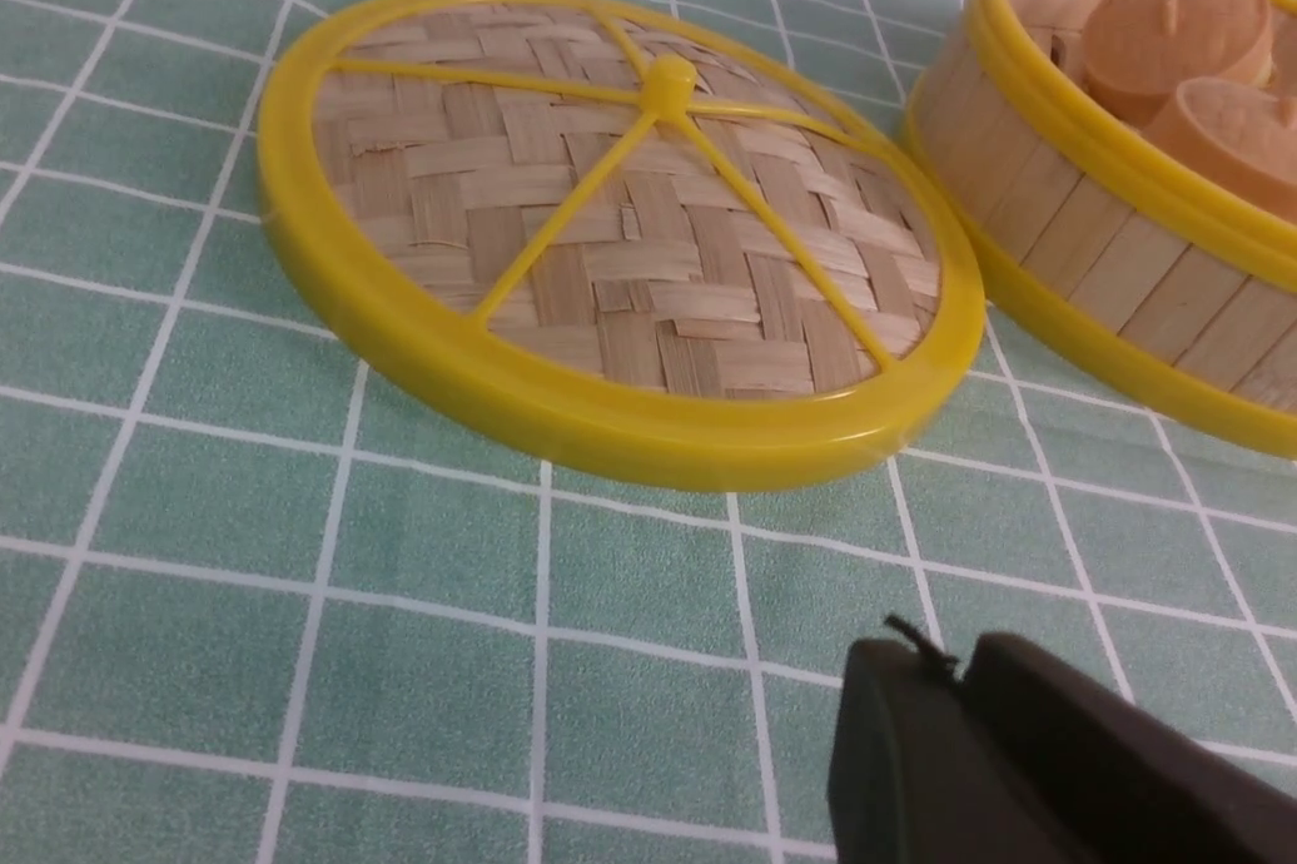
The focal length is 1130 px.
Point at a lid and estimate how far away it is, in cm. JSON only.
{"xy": [620, 236], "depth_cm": 28.8}
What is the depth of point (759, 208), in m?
0.307
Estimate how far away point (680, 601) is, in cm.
25.1
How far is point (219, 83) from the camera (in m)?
0.337
